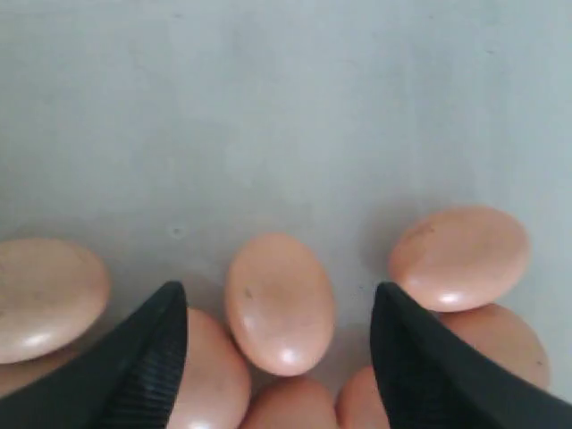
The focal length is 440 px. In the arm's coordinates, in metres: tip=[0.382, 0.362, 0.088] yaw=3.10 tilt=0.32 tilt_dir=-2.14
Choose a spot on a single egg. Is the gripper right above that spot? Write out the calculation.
Single egg: pixel (281, 313)
Spot straight below the gripper: (261, 272)
Gap right in the picture ≈ 0.007 m
Gap up in the picture ≈ -0.014 m
Picture right, in the arm's axes = (cos(yaw), sin(yaw)) = (cos(3.10), sin(3.10)) = (-0.999, 0.042)
Picture up, in the arm's axes = (-sin(yaw), cos(yaw)) = (-0.042, -0.999)
Move = gap right × picture right + gap up × picture up = 0.007 × (-0.999, 0.042) + (-0.014) × (-0.042, -0.999) = (-0.006, 0.014) m
Goal = tip + move = (0.382, 0.362) + (-0.006, 0.014) = (0.376, 0.376) m
Distance to move = √((-0.006)² + 0.014²) = 0.015 m
Lined up (within 0.02 m)? 0.015 < 0.02, so yes
